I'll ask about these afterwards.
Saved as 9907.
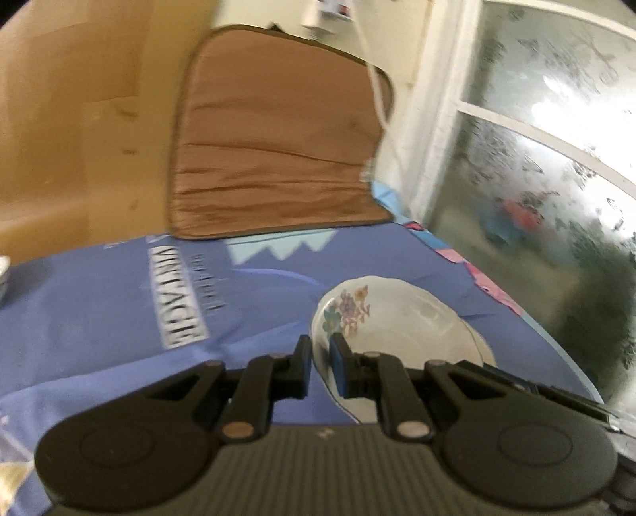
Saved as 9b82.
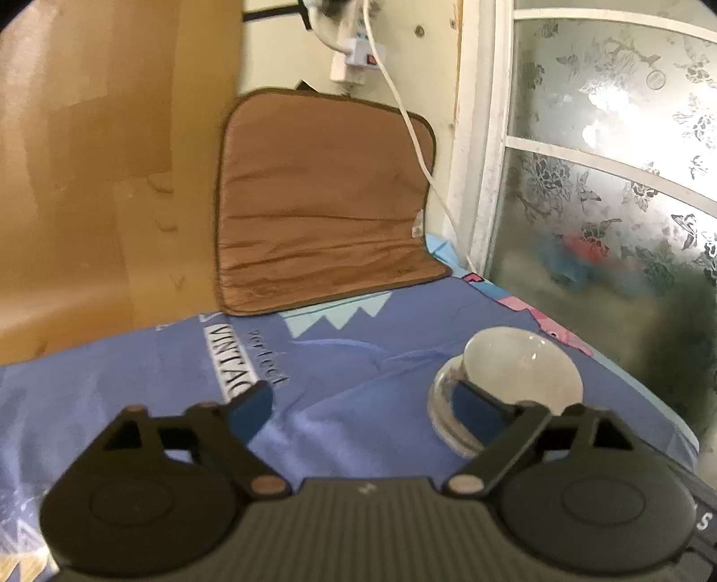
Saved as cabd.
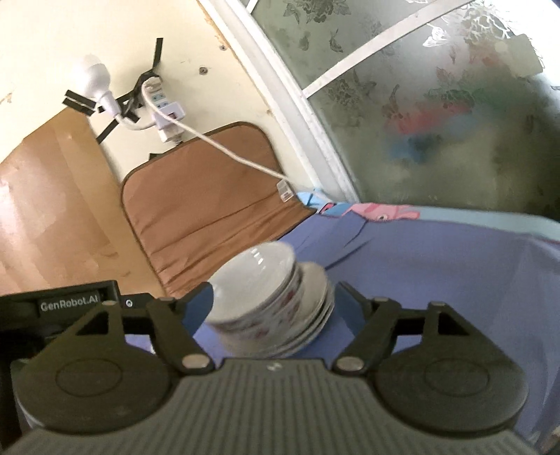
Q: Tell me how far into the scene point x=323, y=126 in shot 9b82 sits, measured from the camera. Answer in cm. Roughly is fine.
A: 43
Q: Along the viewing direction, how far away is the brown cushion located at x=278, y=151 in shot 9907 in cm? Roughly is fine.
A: 44
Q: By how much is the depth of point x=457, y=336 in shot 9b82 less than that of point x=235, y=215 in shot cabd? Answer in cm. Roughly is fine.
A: 21
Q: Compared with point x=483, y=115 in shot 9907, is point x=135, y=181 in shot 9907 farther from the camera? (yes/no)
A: No.
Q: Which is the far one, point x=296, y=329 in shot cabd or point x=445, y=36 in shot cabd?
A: point x=445, y=36 in shot cabd
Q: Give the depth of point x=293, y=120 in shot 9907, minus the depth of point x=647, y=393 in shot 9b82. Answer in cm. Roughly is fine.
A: 13
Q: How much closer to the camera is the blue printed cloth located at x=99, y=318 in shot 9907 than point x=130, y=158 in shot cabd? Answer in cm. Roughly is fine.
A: 30
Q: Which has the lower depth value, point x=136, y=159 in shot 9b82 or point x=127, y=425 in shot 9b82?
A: point x=127, y=425 in shot 9b82
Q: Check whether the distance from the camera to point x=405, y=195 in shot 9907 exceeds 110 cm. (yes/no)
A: No.
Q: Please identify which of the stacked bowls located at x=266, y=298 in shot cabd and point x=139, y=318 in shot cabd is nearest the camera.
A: point x=139, y=318 in shot cabd
